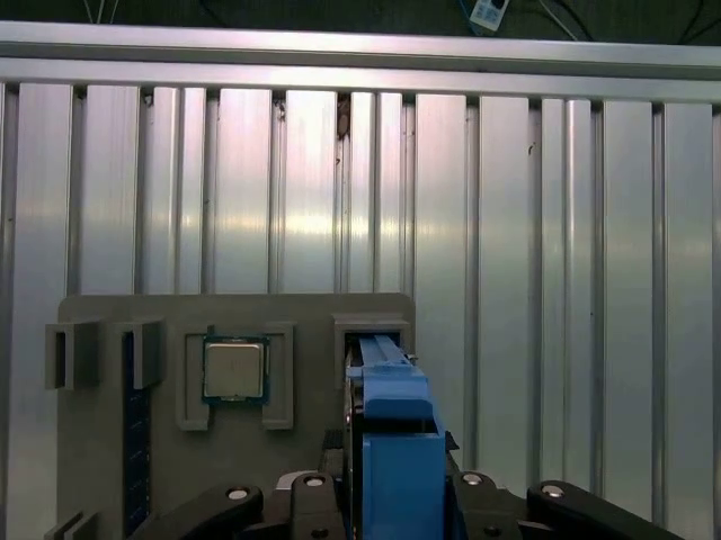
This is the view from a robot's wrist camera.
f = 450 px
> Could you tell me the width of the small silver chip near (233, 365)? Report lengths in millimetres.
I'd say 33 millimetres.
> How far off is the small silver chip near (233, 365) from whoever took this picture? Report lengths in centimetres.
The small silver chip near (233, 365) sits about 24.7 centimetres away.
